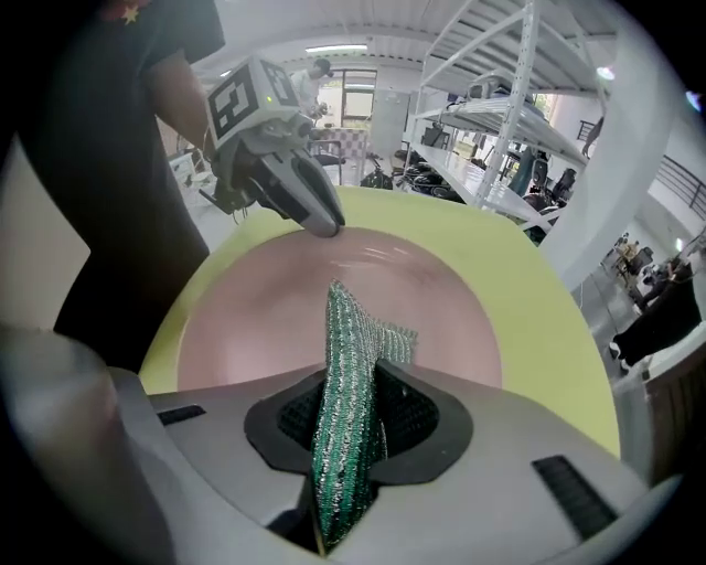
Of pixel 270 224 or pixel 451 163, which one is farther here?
pixel 451 163

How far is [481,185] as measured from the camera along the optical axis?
0.53 m

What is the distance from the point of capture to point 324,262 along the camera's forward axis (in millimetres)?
186

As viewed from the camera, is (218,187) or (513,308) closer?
(218,187)

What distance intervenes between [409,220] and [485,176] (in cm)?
53.5

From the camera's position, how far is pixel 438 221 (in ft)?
1.00

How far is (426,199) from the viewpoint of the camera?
1.203 ft

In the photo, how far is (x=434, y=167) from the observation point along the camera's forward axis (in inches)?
41.25

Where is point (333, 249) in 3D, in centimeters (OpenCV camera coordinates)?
(-3.0, -3.6, 18.6)

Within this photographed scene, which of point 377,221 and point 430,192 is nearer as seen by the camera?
point 377,221

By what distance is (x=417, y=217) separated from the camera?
0.31m

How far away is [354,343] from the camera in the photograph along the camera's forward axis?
0.09 meters

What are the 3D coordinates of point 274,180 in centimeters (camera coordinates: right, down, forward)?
(-7.8, -9.1, 12.8)

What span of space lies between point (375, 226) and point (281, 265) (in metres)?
0.17

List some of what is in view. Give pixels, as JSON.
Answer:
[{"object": "plate", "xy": [265, 320]}, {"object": "scrubber", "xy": [346, 386]}]

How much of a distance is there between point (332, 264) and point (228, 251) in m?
0.16

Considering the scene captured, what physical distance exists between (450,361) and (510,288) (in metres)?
0.18

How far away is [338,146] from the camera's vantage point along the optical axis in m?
1.43
